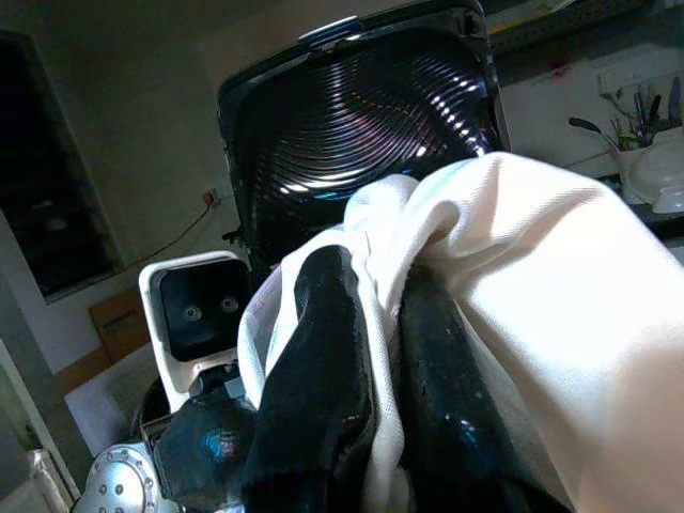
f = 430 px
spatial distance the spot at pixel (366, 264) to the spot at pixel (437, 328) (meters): 0.020
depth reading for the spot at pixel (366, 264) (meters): 0.081
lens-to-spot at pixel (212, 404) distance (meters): 0.167
